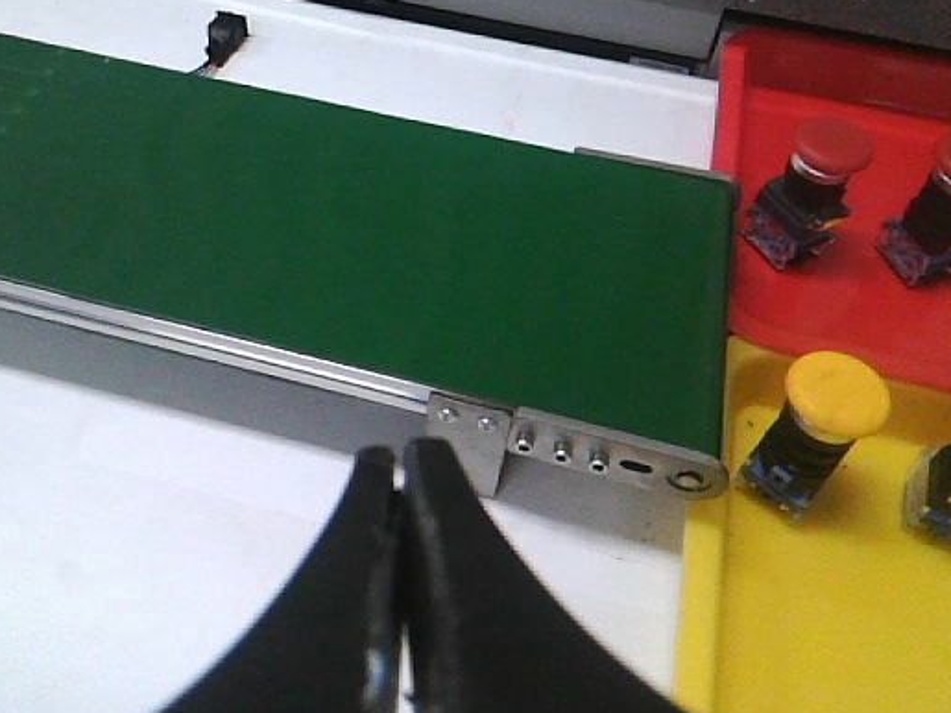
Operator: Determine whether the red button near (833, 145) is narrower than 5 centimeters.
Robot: Yep
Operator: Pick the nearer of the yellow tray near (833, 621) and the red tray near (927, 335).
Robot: Should be the yellow tray.
